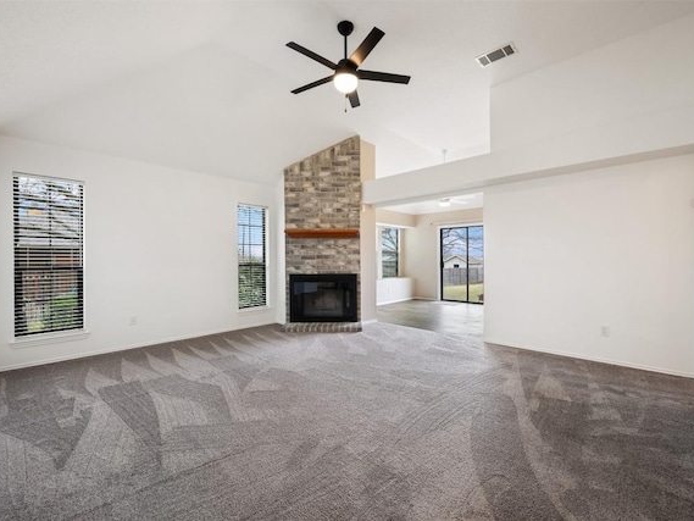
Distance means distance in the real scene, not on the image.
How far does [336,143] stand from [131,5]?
383cm

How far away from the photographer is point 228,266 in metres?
6.05

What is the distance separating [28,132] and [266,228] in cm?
349

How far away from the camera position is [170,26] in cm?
313

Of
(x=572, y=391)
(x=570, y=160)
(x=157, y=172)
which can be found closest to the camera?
(x=572, y=391)

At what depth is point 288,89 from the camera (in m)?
4.63

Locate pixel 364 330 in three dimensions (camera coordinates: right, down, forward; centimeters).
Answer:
(31, 124, 593)

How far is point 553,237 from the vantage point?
4321mm

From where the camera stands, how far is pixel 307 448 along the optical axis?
2.28 metres

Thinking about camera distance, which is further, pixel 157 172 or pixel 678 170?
pixel 157 172

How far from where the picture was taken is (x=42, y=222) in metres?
4.30

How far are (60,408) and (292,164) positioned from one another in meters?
4.70

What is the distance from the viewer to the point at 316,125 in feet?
18.1

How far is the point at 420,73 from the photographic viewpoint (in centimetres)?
426

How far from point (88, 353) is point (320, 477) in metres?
4.21

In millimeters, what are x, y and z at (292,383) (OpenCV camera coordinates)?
(-565, 1282, 3483)

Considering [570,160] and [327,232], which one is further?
[327,232]

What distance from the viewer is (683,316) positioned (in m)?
3.48

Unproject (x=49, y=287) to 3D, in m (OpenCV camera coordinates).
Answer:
(-3.78, 0.34, 4.35)

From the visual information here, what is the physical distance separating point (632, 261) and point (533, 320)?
1.32m

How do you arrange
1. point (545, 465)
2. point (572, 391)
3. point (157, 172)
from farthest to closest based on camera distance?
1. point (157, 172)
2. point (572, 391)
3. point (545, 465)

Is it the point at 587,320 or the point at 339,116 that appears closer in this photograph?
the point at 587,320

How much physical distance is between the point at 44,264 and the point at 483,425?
5.32 metres
